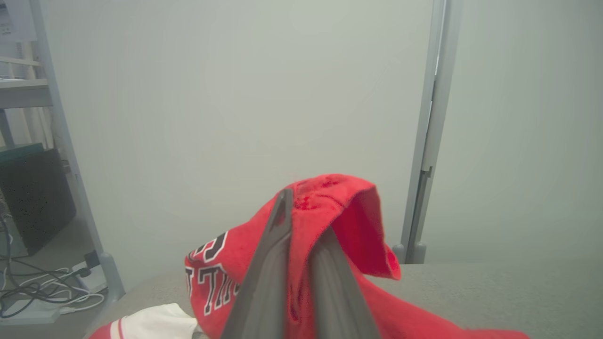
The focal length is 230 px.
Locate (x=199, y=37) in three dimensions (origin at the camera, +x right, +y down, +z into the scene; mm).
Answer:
(-252, -349, 551)

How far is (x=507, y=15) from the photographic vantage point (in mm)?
555

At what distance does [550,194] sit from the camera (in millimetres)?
718

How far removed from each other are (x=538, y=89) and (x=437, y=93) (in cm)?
28.8

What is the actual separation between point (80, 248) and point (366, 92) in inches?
59.88

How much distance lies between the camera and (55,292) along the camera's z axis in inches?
32.90

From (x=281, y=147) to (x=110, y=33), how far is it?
0.501 meters

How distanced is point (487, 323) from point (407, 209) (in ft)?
1.378

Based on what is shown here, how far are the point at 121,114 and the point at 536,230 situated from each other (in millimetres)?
1330

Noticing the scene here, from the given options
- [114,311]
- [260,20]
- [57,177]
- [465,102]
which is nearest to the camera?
[114,311]

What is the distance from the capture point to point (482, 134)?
0.660 meters

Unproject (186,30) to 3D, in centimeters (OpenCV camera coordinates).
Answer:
(-28.0, -36.2, 54.4)

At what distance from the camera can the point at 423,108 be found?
634 millimetres

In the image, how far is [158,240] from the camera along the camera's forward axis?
711 millimetres

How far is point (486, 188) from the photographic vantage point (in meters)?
0.712

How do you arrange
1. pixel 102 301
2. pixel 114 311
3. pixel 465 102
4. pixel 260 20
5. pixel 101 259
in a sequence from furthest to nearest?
pixel 102 301
pixel 101 259
pixel 465 102
pixel 260 20
pixel 114 311

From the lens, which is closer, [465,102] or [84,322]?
[465,102]

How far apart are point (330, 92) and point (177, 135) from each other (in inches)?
16.75

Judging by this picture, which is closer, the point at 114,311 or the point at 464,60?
the point at 114,311

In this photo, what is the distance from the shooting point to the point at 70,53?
53.8 cm

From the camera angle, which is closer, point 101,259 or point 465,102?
point 465,102

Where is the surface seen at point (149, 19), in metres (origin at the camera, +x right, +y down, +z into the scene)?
(-0.366, -0.386, 0.529)

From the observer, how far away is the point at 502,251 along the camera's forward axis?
0.783 m
